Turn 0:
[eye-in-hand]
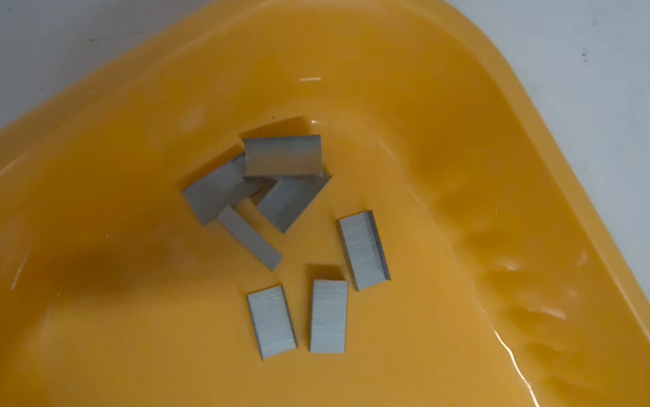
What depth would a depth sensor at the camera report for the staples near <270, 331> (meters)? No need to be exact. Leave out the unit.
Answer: 0.16
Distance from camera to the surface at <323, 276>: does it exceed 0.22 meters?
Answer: No.
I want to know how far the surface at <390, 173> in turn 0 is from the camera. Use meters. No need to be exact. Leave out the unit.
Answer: 0.17
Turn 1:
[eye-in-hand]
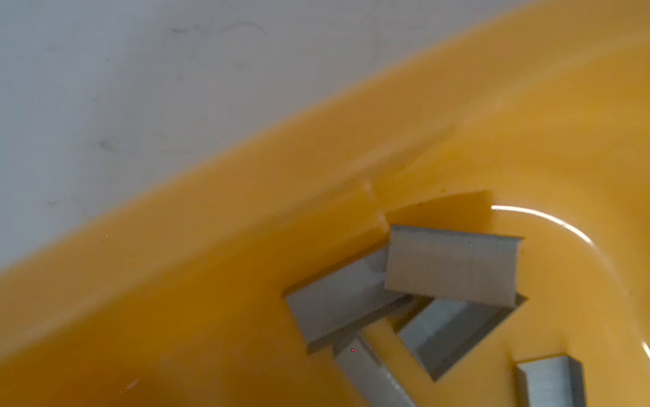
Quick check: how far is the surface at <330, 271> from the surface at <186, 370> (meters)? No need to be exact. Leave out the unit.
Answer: 0.04
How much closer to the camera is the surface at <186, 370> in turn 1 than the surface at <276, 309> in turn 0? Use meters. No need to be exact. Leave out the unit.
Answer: 0.06
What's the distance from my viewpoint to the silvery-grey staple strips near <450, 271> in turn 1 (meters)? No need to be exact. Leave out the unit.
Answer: 0.09
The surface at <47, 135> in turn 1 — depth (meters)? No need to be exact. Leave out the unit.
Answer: 0.10
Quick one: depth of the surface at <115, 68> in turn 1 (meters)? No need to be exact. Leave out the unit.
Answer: 0.10
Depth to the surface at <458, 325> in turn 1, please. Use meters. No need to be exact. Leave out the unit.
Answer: 0.09
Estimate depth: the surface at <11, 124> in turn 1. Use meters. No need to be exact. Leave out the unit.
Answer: 0.10
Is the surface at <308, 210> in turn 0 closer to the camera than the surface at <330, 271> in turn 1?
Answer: No.
